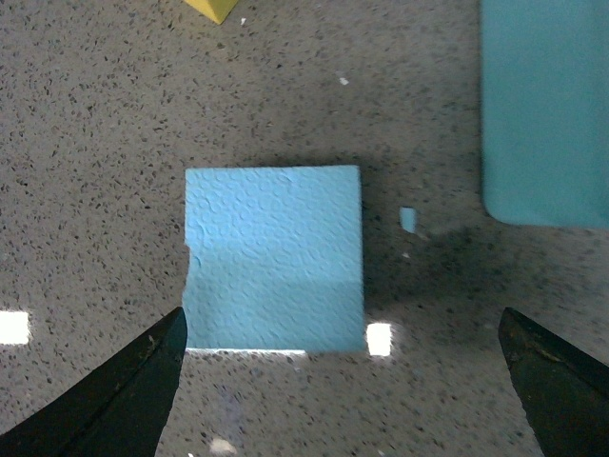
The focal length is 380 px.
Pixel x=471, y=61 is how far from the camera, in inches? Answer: That's 6.7 inches.
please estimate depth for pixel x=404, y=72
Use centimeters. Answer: Pixel x=404, y=72 sits about 17.3 centimeters away.
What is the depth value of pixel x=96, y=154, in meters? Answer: The depth is 0.184 meters.
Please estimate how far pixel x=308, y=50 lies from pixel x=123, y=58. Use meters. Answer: They're about 0.091 meters apart.
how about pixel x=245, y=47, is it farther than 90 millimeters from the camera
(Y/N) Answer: Y
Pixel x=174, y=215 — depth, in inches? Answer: It's roughly 7.1 inches from the lens.
